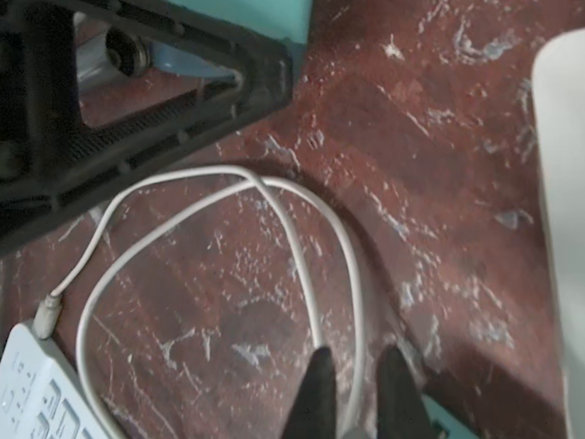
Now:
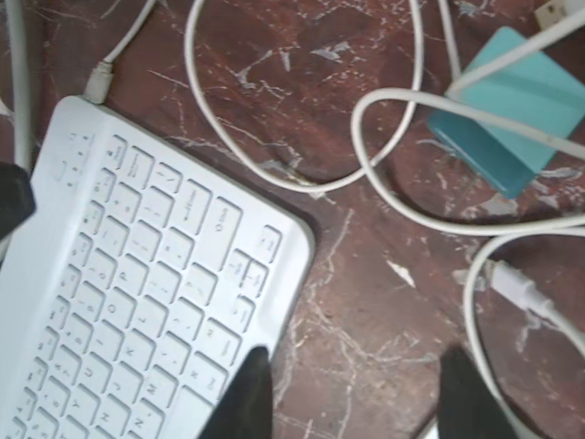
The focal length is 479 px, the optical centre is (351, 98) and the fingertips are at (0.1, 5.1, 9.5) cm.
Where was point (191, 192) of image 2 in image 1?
out of view
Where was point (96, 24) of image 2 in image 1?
[55, 246]
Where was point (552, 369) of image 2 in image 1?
out of view
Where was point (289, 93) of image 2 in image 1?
[207, 389]
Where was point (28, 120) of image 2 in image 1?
out of view
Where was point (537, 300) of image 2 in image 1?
out of view
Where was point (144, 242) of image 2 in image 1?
out of view
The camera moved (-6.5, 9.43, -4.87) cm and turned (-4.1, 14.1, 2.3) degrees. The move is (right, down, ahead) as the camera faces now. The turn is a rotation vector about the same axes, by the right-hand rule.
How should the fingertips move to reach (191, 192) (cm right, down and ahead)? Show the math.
Same point in image 1: out of view, so can't triangulate
Depth by eye ≈ 22.1 cm
Right of the camera ≈ -7.4 cm
Down from the camera ≈ 4.1 cm
Offset = (right, down, depth) - fingertips = (-7.4, 4.1, 22.1) - (0.1, 5.1, 9.5) = (-7.5, -1.0, 12.6) cm
Would closing now pinch that exact spot? no
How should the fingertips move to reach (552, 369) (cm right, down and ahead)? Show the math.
Same point in image 1: out of view, so can't triangulate
Depth by eye ≈ 18.6 cm
Right of the camera ≈ 7.8 cm
Down from the camera ≈ 9.8 cm
Offset = (right, down, depth) - fingertips = (7.8, 9.8, 18.6) - (0.1, 5.1, 9.5) = (7.7, 4.7, 9.1) cm
Would closing now pinch that exact spot? no
